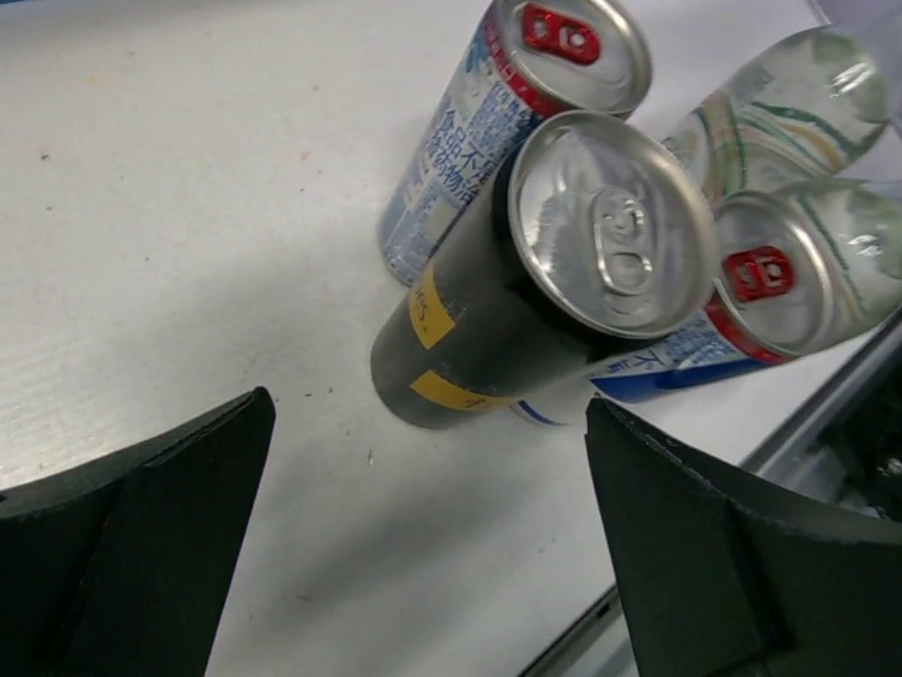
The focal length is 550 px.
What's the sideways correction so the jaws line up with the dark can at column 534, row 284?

2.3 centimeters to the right

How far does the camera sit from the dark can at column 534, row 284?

Approximately 11.3 centimeters

